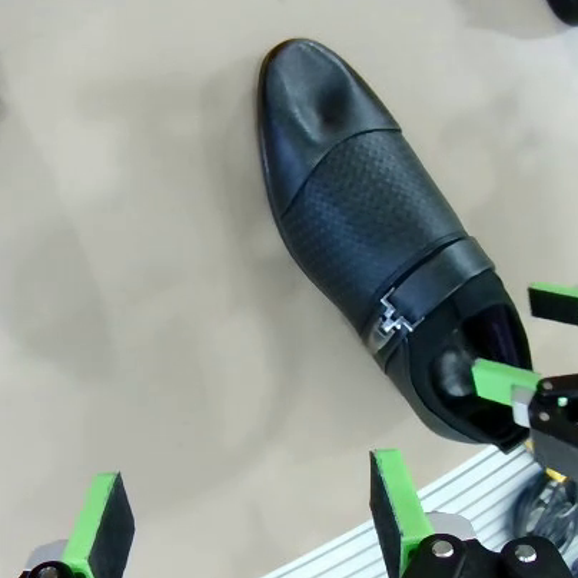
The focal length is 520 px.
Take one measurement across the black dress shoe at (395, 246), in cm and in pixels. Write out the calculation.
Actual span ≈ 8.8 cm
Edges: (325, 294), (451, 209)
Span in pixels = √((451 - 325)² + (294 - 209)²) = 152 px
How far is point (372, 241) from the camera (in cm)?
26.8
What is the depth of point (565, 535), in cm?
66.3
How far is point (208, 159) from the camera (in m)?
0.294
